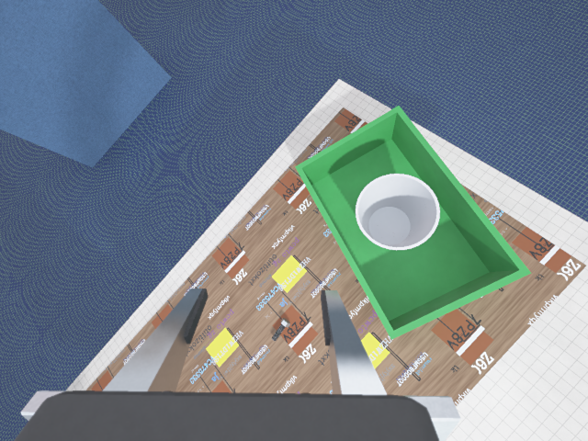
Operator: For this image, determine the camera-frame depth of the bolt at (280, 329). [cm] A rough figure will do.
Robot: 38 centimetres or so.
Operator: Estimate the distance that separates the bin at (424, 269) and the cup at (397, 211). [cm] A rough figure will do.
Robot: It comes to 9 centimetres.
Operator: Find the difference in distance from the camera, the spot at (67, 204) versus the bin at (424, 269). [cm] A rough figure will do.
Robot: 133 centimetres, approximately.
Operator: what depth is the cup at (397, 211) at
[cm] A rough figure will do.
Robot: Depth: 37 centimetres.
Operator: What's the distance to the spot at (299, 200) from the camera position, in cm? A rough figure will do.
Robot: 42 centimetres, roughly.
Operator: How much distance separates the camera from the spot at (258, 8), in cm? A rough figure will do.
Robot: Maybe 163 centimetres.
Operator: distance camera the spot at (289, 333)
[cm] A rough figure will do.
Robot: I'd estimate 38 centimetres.
